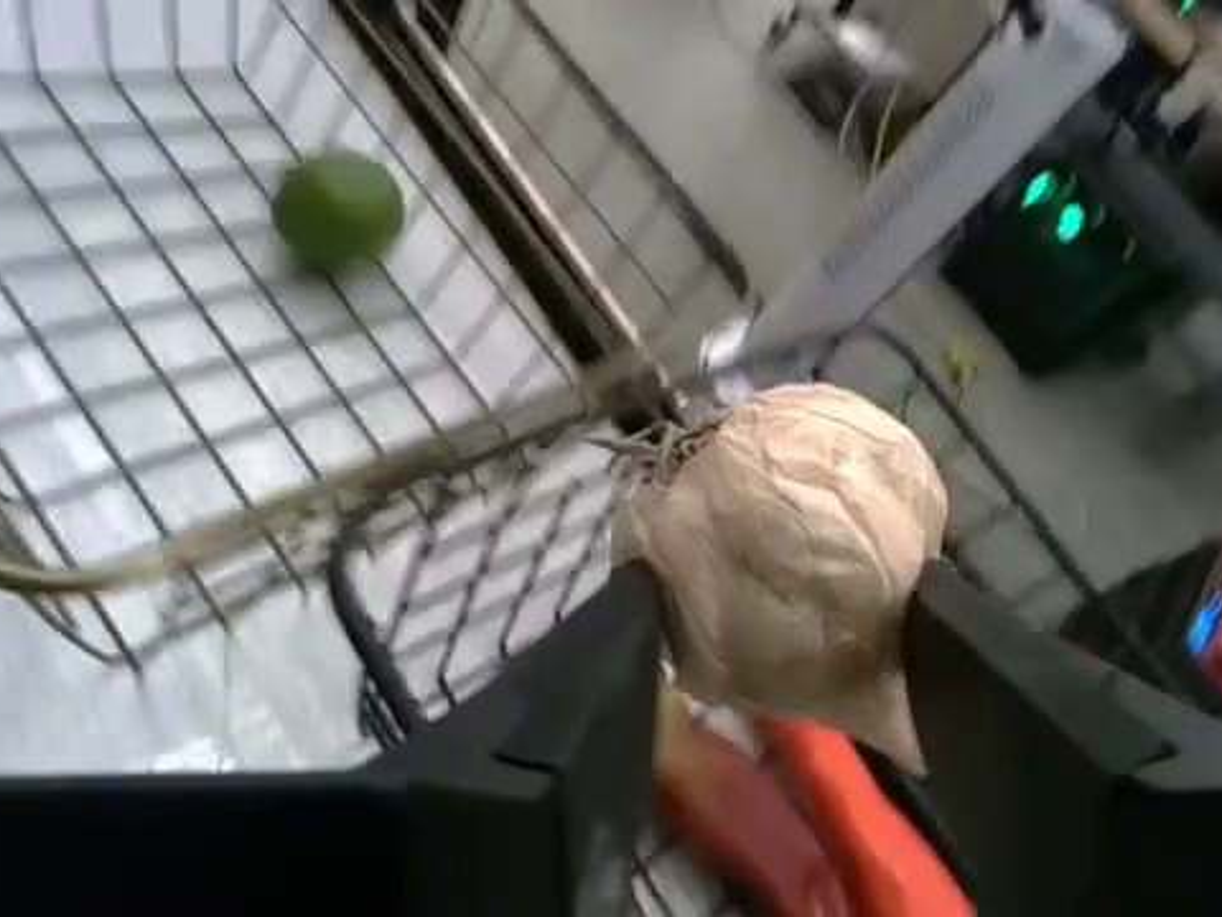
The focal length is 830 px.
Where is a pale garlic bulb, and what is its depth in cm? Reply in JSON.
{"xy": [785, 551], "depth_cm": 9.8}
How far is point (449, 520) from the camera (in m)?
0.323
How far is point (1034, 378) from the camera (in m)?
2.721
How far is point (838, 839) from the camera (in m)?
0.289
